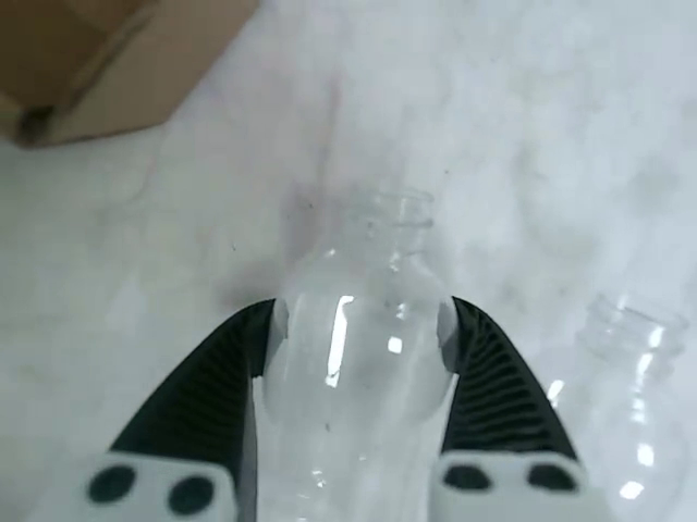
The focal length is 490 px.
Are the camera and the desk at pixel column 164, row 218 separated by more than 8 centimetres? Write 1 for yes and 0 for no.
1
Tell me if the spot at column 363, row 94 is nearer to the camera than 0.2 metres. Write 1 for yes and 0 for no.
1
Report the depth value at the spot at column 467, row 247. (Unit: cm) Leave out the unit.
12.1
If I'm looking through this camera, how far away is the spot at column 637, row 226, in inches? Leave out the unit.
4.7
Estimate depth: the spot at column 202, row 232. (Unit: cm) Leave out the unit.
12.2
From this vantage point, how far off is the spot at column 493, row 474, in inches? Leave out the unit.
2.9
